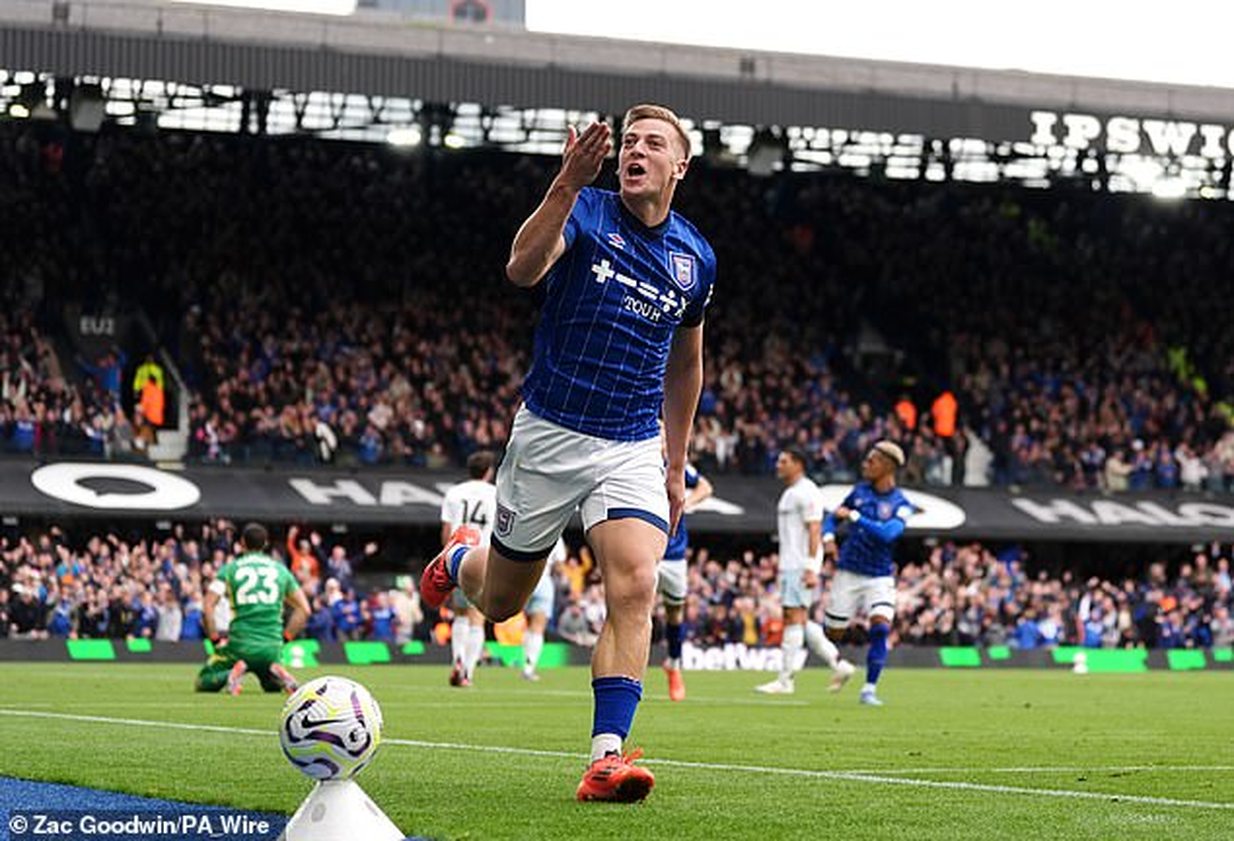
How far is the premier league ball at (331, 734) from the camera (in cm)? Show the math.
Edge pixels: (330, 675), (330, 780)
Actual size ~ 29.4 cm
Apparent size = 780 - 675 = 105 px
Focal length ~ 2230 px
Distance = focal length * actual size / apparent size = 2230 * 29.4 / 105 = 624.4 cm
